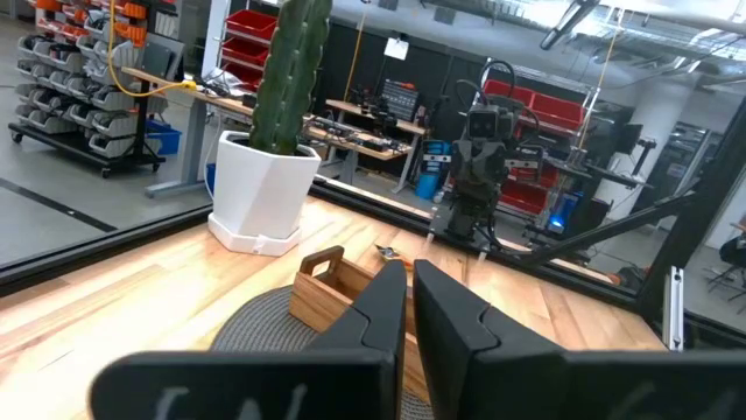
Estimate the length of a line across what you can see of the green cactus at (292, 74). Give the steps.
Real span ~ 6.0 cm
Edges: (265, 67), (314, 80)
Span in pixels = sqrt((314 - 265)**2 + (80 - 67)**2) = 51 px
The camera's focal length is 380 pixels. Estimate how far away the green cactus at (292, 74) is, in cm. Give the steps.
Depth = focal length * real span / span in pixels = 380 * 6.0 / 51 = 44.7 cm
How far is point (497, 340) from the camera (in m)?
0.062
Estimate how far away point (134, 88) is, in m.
2.517
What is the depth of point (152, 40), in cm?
241.2
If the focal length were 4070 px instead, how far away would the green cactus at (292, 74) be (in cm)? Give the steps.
Depth = focal length * real span / span in pixels = 4070 * 6.0 / 51 = 478.8 cm
